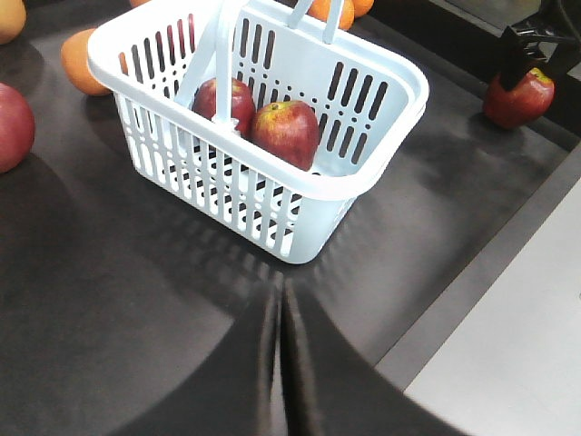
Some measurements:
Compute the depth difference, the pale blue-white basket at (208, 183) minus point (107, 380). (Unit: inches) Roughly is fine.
2

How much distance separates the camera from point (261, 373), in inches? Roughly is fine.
3

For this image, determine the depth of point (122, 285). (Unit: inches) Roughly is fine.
16

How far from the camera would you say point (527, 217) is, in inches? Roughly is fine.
17

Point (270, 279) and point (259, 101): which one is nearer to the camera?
point (270, 279)

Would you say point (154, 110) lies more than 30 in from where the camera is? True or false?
false

